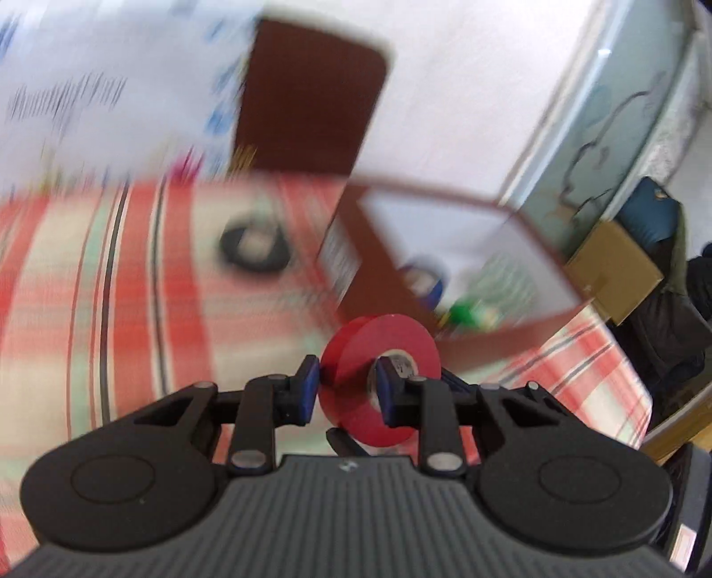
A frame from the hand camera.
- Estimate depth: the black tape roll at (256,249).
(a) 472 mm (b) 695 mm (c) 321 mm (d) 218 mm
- (c)
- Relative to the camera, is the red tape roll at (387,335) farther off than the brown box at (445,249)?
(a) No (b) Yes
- (a)
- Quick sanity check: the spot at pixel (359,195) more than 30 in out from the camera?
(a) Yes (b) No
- (b)
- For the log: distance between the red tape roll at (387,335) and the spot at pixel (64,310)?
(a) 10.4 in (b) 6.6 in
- (a)
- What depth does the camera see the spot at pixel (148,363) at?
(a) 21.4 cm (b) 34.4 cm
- (a)
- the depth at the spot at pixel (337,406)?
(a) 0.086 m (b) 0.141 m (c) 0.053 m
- (b)
